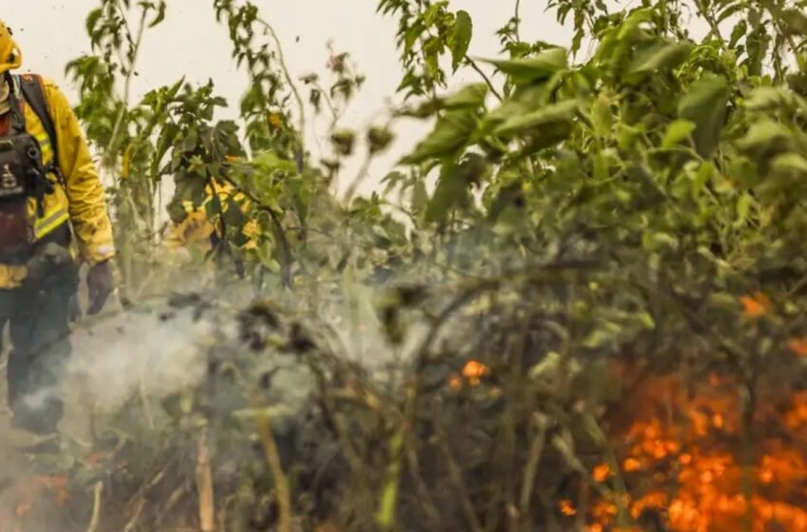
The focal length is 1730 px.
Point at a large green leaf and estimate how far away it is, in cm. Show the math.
Location: (533, 66)
Edge pixels: (481, 60), (567, 62)
Apparent size = √((567 - 481)² + (62 - 60)²) = 86 px
Real size ≈ 18.0 cm
Depth = focal length × real size / apparent size = 1730 × 18.0 / 86 = 362.1 cm
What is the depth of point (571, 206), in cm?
385.8
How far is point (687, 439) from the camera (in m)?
3.722
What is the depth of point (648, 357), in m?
3.761
